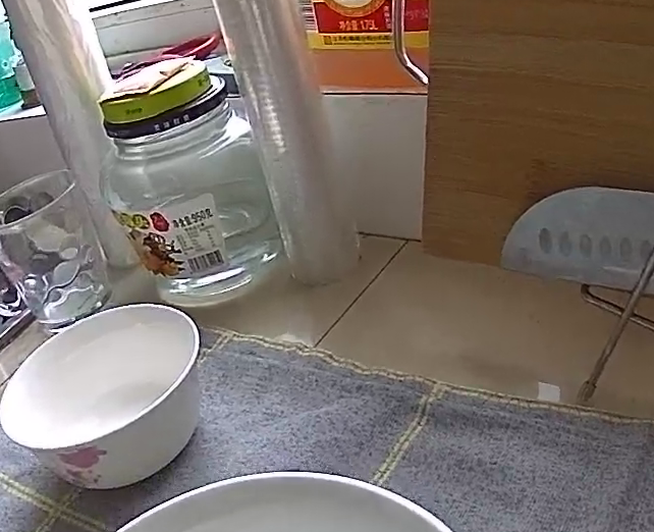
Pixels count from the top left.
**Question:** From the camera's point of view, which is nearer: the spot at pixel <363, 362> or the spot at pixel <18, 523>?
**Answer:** spot at pixel <18, 523>

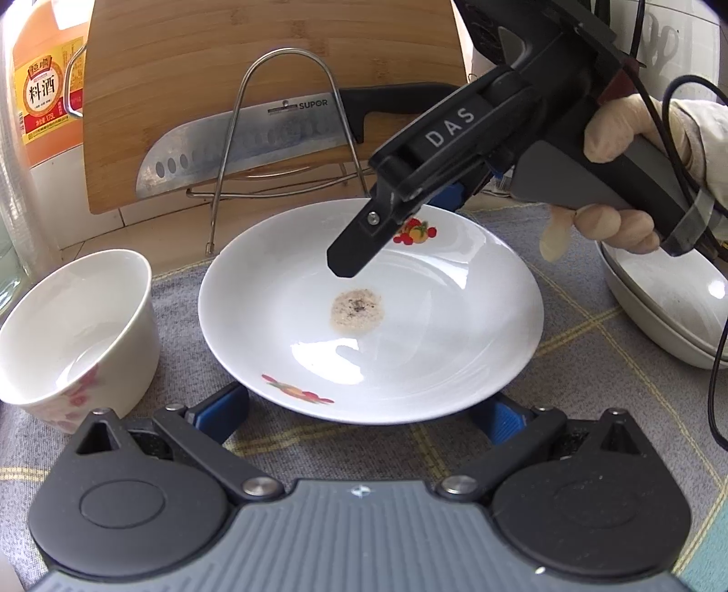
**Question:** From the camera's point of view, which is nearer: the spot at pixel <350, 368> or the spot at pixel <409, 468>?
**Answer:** spot at pixel <409, 468>

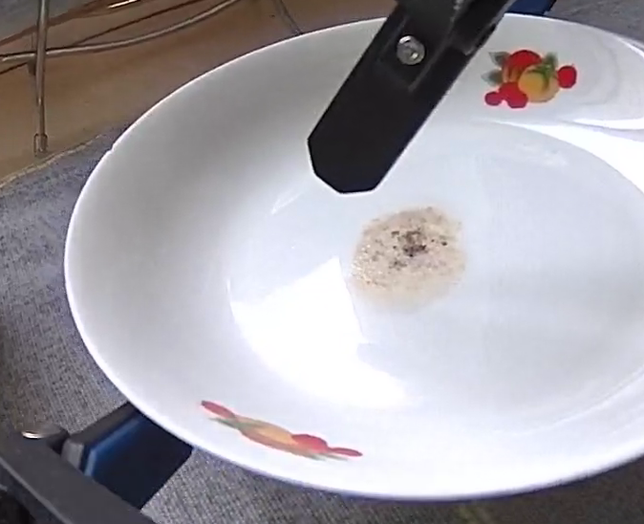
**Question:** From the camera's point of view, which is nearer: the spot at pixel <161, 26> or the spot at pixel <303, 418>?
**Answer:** spot at pixel <303, 418>

